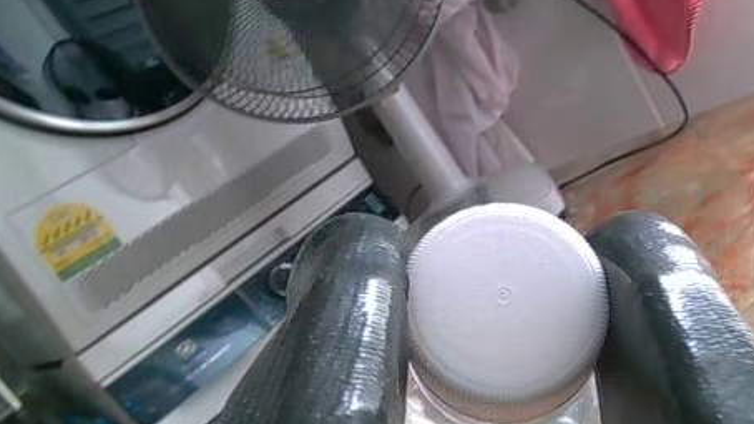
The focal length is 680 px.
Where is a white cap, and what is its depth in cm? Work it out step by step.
Location: (505, 281)
Opposite edges: (508, 205), (508, 419)
Size in pixels = 419 - 205 = 214 px
True size ≈ 2.8 cm
Distance = focal length * true size / size in pixels = 680 * 2.8 / 214 = 8.9 cm
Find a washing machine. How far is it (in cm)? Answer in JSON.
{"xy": [97, 207], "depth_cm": 84.9}
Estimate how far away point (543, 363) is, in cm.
8.5
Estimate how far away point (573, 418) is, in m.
0.103
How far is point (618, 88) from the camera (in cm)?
92.1
